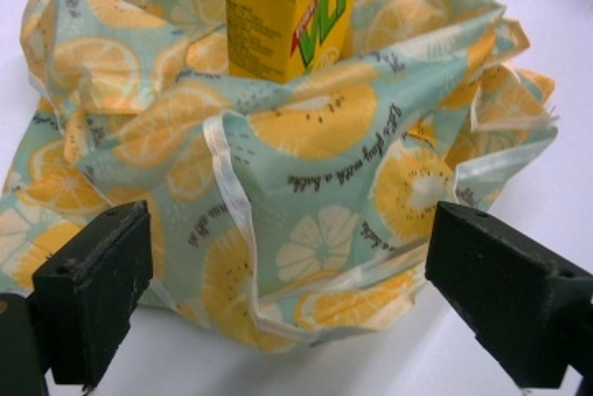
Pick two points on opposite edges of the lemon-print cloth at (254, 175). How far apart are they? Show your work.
True size ≈ 23.4 cm
Edges: (9, 175), (511, 175)
Apparent size = 511 - 9 = 502 px
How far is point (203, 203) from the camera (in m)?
0.120
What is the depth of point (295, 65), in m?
0.183
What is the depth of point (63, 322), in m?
0.065
